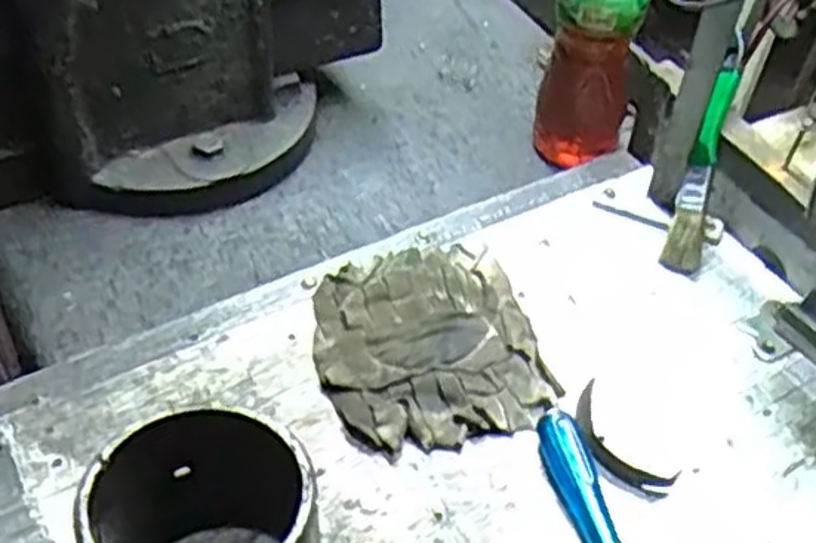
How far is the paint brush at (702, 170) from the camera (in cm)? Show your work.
Opposite edges: (740, 36), (677, 273)
Real size across the line of sight ≈ 18.9 cm
Size in pixels = √((740 − 677)² + (273 − 36)²) = 245 px
Focal length ≈ 930 px
Depth = focal length × real size / size in pixels = 930 × 18.9 / 245 = 71.7 cm
